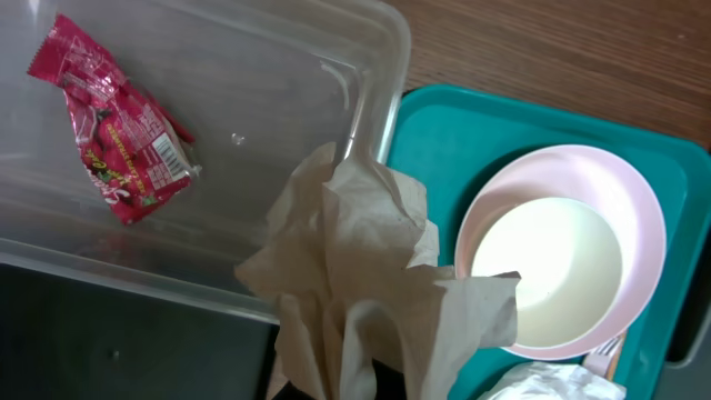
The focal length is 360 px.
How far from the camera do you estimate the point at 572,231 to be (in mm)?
303

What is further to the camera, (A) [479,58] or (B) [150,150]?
(A) [479,58]

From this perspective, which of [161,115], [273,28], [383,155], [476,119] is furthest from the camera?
[476,119]

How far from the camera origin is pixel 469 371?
0.331 metres

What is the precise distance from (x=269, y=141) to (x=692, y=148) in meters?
0.355

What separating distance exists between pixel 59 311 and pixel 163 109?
19.3cm

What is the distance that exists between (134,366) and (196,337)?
58 mm

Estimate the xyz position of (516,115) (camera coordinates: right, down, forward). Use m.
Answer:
(0.130, -0.070, 0.293)

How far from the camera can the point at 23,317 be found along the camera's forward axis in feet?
0.961

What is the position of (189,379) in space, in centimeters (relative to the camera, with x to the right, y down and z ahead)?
(-14.5, 15.5, 31.0)

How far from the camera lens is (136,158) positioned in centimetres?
26.2

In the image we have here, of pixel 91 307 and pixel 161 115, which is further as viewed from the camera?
pixel 91 307

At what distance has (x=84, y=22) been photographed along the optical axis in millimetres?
266

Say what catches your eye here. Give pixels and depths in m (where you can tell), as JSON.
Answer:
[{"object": "red wrapper", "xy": [111, 122], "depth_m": 0.262}, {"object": "crumpled white napkin", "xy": [356, 267]}]

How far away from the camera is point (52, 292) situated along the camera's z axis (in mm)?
292

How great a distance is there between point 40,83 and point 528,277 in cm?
42.1

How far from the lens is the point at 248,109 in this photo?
284mm

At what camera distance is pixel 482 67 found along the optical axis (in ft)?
0.963
